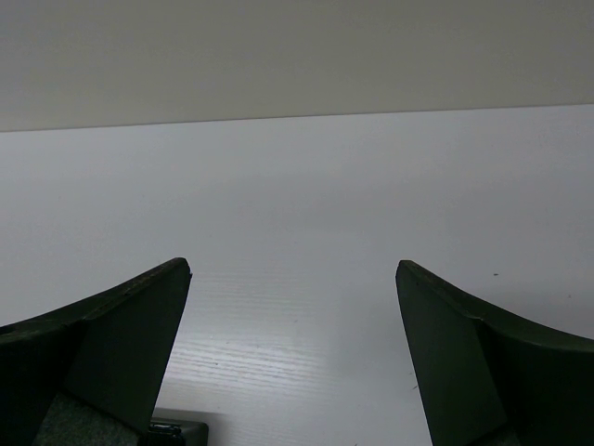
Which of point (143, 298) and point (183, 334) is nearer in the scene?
point (143, 298)

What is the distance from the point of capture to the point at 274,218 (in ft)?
1.34

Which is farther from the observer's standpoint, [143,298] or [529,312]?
[529,312]

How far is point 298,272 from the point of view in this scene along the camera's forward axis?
0.39 metres

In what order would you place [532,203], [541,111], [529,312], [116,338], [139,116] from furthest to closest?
[139,116], [541,111], [532,203], [529,312], [116,338]

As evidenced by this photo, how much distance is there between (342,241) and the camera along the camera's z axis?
1.270ft

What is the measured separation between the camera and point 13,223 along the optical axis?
0.47m

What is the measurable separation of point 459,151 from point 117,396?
38.9 cm

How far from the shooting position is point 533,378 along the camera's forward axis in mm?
60

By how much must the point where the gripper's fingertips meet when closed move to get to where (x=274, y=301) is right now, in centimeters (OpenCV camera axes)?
(-2.6, 6.5, 23.1)

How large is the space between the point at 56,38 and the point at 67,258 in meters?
0.24

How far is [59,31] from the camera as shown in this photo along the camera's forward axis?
13.06 inches

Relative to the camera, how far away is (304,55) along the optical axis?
0.34m

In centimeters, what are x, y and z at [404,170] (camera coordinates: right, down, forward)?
(10.8, -5.4, 39.8)

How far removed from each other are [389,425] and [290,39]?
1.176ft

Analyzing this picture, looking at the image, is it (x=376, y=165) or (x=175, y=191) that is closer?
(x=376, y=165)

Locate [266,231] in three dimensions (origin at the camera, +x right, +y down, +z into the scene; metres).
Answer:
(-0.043, 0.013, 0.405)

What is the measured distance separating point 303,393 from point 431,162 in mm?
272

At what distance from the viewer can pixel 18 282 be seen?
1.443 ft

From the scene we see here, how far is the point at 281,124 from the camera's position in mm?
442

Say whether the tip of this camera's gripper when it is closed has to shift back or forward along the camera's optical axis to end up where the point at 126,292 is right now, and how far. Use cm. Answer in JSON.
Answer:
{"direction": "back", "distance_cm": 4.6}

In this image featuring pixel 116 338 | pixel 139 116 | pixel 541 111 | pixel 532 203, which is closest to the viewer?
pixel 116 338

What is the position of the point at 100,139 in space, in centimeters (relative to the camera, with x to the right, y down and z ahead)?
(-27.4, -10.8, 48.4)

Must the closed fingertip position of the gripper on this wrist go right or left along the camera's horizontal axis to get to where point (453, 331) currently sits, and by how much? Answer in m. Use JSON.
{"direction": "right", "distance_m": 0.043}

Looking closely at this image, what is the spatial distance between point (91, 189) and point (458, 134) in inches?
17.70

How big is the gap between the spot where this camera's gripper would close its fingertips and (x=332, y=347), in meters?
0.23

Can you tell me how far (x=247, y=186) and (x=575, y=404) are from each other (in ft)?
1.29
